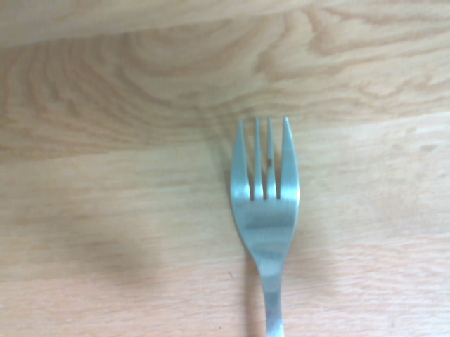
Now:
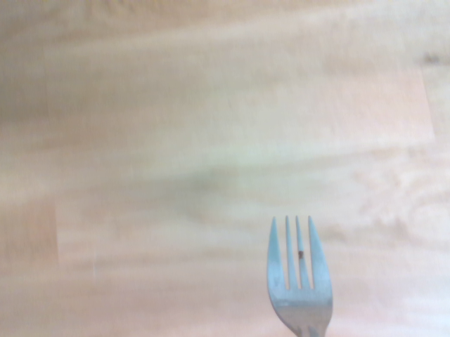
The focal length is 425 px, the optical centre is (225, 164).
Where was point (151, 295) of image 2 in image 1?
out of view
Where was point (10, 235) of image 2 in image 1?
out of view
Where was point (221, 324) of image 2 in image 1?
out of view
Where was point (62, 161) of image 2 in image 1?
out of view
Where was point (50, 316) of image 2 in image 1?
out of view
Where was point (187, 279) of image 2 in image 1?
out of view
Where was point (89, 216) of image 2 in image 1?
out of view
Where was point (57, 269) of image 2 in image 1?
out of view
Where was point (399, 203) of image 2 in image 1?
out of view
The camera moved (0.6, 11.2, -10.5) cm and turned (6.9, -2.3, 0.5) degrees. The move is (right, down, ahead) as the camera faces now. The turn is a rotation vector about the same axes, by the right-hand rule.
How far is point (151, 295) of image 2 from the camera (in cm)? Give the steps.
Same point in image 1: out of view, so can't triangulate
Depth by eye ≈ 26.7 cm
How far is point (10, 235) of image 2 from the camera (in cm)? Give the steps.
Same point in image 1: out of view, so can't triangulate
Depth by eye ≈ 27.6 cm
